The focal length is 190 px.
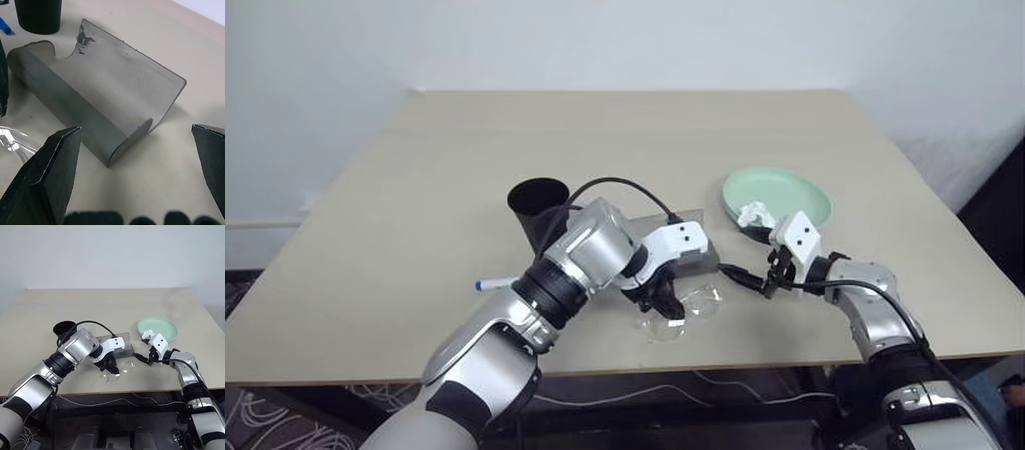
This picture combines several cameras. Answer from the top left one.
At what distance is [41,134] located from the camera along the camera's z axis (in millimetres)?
166

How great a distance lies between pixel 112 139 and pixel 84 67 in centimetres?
11.8

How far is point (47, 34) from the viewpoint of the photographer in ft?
0.865

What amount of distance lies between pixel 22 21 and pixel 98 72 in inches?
5.19

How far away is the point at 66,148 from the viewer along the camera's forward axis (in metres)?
0.080

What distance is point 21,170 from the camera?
64mm

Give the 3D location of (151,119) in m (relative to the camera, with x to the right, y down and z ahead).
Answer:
(0.036, 0.006, 0.173)

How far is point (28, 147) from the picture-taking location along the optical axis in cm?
15.6

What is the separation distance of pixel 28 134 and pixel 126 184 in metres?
0.095

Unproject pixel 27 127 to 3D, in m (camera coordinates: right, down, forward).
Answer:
(-0.077, 0.014, 0.168)

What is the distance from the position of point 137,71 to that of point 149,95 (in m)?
0.029

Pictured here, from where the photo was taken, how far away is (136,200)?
5.70 inches

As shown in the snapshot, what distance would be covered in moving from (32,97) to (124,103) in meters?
0.097

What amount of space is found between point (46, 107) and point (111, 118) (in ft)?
0.216

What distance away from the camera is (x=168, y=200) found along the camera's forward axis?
0.492 ft

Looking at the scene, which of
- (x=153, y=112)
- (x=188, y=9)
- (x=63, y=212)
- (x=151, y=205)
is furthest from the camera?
(x=188, y=9)

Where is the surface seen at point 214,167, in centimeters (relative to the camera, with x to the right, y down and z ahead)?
(4.4, 2.4, 7.9)

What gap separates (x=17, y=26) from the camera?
26.4 centimetres

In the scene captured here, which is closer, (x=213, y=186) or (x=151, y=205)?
(x=213, y=186)

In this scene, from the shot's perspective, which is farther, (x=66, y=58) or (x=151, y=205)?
(x=66, y=58)

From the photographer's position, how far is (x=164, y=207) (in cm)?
14.6

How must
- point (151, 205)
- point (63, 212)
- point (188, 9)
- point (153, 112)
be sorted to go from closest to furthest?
point (63, 212) → point (151, 205) → point (153, 112) → point (188, 9)
